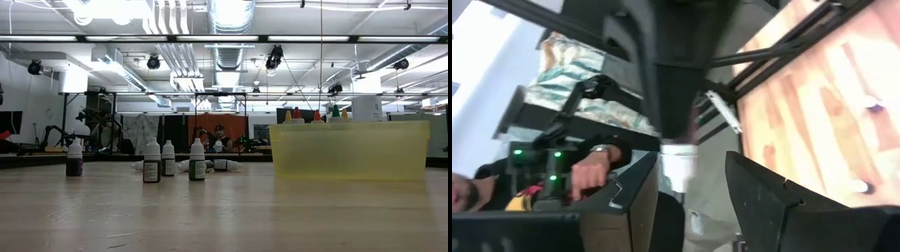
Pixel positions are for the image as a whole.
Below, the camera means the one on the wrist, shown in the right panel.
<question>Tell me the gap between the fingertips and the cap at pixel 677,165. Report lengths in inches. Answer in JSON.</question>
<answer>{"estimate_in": 0.4}</answer>
